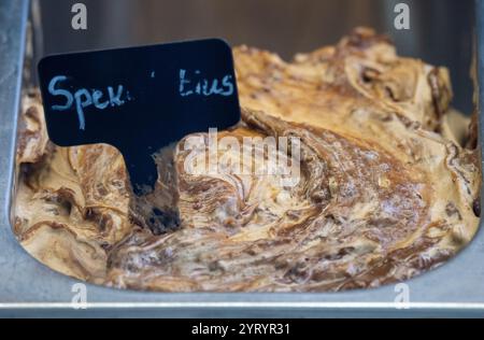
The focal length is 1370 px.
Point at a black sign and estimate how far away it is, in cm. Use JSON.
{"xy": [140, 99], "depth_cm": 47.7}
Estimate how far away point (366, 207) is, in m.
0.508
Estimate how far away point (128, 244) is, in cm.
48.4
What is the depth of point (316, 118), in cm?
58.2
